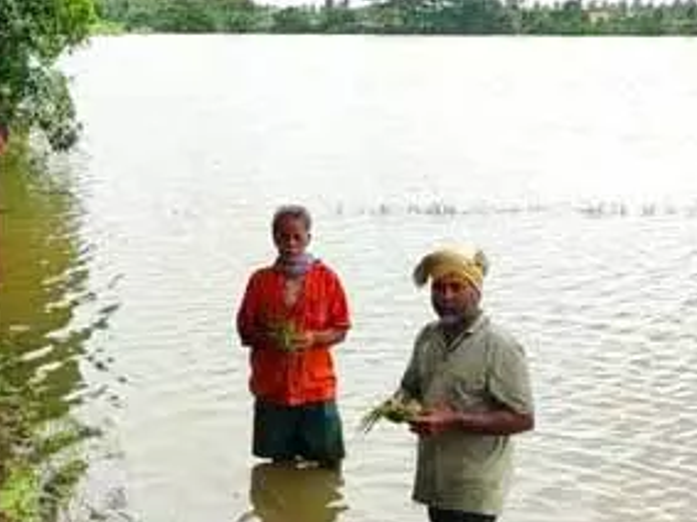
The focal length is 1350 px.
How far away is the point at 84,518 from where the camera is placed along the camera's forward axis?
275 inches

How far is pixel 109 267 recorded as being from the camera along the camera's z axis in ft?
50.3

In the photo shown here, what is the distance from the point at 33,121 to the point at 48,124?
377 millimetres

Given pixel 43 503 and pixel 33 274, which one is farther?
pixel 33 274

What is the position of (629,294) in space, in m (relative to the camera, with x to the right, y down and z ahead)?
(2.96, 0.35, 14.79)

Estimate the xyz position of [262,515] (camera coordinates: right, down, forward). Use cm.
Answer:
(-46, 135, 722)

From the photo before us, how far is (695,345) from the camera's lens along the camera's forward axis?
40.1 ft

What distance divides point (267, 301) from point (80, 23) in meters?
12.4

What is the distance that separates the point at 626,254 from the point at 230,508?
36.4 feet

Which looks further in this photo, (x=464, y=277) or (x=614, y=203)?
(x=614, y=203)

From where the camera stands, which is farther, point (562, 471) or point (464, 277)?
point (562, 471)

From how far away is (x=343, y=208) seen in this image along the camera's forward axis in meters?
21.6

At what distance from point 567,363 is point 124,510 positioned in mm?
5214

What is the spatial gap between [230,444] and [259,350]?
1422 millimetres

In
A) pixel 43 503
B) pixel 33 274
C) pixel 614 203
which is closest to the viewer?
pixel 43 503

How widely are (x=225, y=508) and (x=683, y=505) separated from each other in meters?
2.60

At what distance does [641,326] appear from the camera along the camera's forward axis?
1307cm

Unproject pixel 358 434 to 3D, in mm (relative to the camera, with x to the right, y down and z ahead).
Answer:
(55, 1110, 8757)

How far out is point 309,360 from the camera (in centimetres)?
726

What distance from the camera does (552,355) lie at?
460 inches

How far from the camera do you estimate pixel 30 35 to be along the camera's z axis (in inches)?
678

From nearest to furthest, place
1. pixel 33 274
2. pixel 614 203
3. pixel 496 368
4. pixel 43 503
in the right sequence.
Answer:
pixel 496 368 → pixel 43 503 → pixel 33 274 → pixel 614 203

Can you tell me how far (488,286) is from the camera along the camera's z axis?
1508 centimetres
